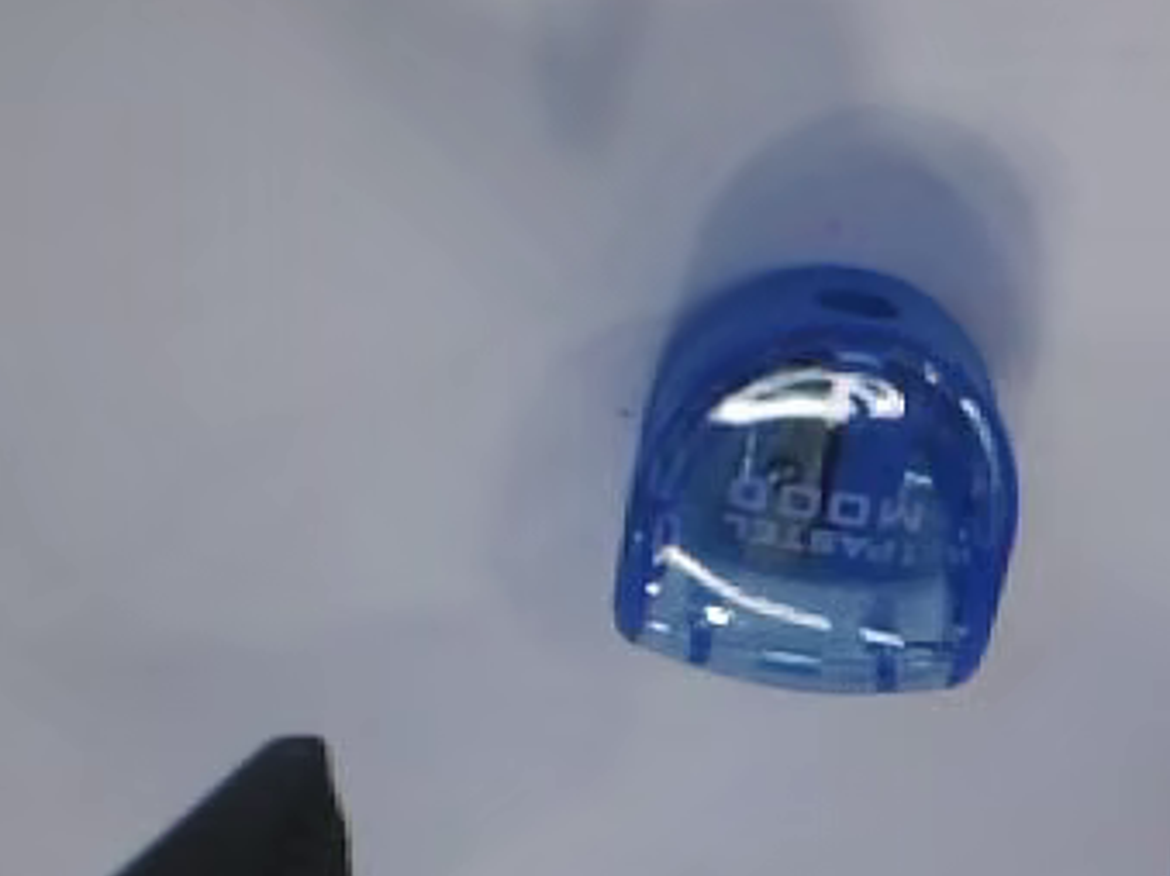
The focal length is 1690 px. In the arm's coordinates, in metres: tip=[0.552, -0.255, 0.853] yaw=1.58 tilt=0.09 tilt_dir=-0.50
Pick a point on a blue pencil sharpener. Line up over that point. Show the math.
Blue pencil sharpener: pixel (823, 498)
Where the gripper would land: (766, 501)
Offset right in the picture ≈ 0.005 m
Offset up in the picture ≈ 0.000 m
Picture right, in the arm's axes = (cos(yaw), sin(yaw)) = (cos(1.58), sin(1.58)) = (-0.009, 1.000)
Picture up, in the arm's axes = (-sin(yaw), cos(yaw)) = (-1.000, -0.009)
Move = offset right × picture right + offset up × picture up = 0.005 × (-0.009, 1.000) + 0.000 × (-1.000, -0.009) = (0.000, 0.005) m
Goal = tip + move = (0.552, -0.255) + (0.000, 0.005) = (0.552, -0.250) m
Length of the move = √(0.000² + 0.005²) = 0.005 m
Already lined up (within 0.02 m)? 0.005 < 0.02, so yes
